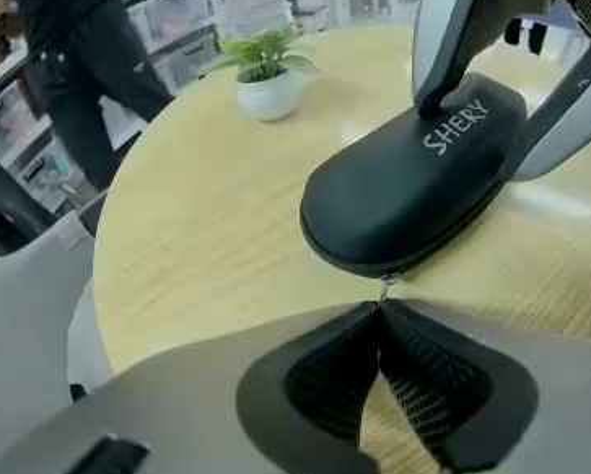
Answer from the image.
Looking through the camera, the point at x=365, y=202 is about 0.100 m away.
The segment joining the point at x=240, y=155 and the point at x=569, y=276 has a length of 0.254 m.
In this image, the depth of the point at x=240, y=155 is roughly 0.211 m.
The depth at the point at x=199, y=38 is 1.670 m.
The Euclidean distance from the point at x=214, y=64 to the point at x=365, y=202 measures 0.181 m.
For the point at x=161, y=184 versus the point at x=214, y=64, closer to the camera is the point at x=214, y=64.
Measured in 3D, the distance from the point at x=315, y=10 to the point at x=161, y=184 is 2.711 m.
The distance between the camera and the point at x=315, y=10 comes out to 1.837 m.
